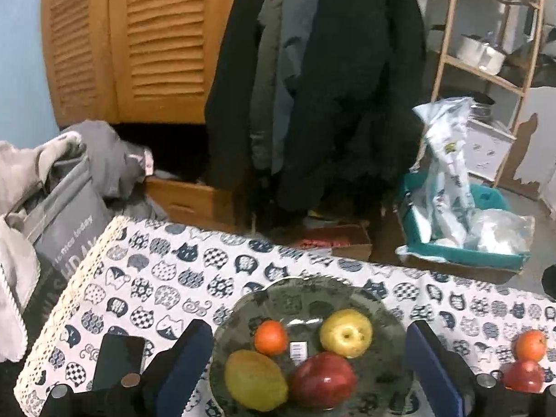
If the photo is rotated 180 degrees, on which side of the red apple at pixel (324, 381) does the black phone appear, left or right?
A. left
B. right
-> B
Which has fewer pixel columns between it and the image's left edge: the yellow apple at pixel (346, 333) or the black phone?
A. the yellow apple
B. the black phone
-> B
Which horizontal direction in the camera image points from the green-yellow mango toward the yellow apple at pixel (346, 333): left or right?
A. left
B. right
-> B
